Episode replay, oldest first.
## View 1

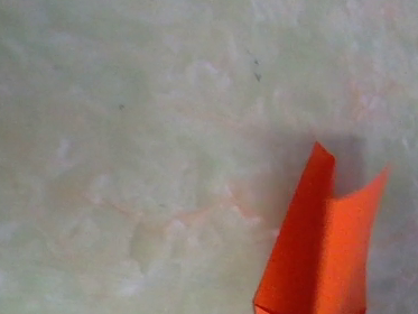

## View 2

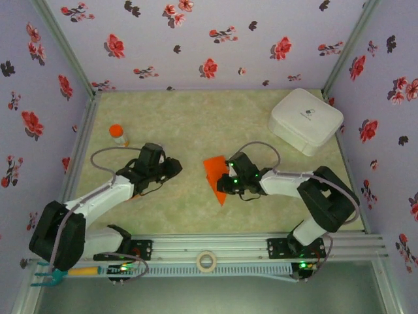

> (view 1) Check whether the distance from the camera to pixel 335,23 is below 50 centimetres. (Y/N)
Y
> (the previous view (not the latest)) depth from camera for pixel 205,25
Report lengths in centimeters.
20.3
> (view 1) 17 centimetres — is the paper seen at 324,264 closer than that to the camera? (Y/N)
N
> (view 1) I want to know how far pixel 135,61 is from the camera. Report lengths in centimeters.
18.0
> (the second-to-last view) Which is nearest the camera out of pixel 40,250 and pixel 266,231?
pixel 40,250
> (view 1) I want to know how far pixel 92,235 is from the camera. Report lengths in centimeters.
16.5
